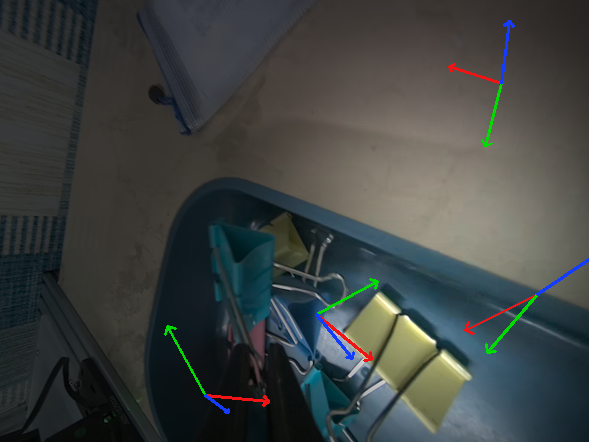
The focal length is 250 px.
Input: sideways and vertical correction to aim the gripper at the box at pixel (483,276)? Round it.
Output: 6 centimetres right; 4 centimetres up
